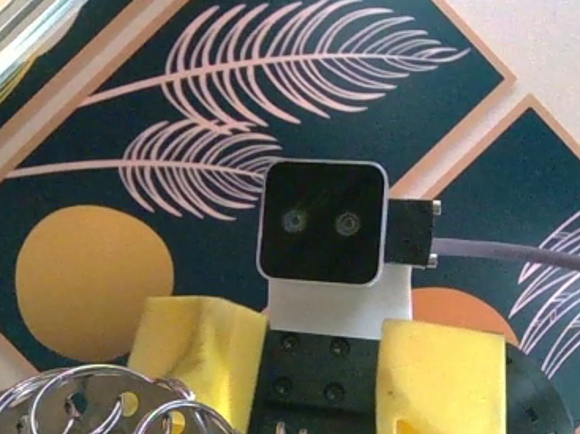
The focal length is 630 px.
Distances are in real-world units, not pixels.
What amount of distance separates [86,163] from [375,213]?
21.76 inches

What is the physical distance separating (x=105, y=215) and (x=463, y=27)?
0.454 meters

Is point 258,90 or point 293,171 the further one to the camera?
point 258,90

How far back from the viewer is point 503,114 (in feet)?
2.361

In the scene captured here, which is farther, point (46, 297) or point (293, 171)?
point (46, 297)

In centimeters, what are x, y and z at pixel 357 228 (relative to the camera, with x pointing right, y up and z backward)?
(2.3, -0.4, -21.0)

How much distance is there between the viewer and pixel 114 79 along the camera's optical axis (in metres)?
0.701

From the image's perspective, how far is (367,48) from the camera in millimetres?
716

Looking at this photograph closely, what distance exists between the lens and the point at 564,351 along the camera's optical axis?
71.5cm

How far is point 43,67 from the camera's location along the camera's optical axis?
697mm

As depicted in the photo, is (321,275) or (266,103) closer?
(321,275)

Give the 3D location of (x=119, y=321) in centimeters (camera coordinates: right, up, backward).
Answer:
(-19.3, -11.8, -69.2)

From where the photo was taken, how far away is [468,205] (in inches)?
28.17

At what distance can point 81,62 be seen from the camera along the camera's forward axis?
699 millimetres

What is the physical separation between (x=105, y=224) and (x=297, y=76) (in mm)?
272

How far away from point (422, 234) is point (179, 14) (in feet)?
1.874

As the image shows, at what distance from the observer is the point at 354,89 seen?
28.09 inches
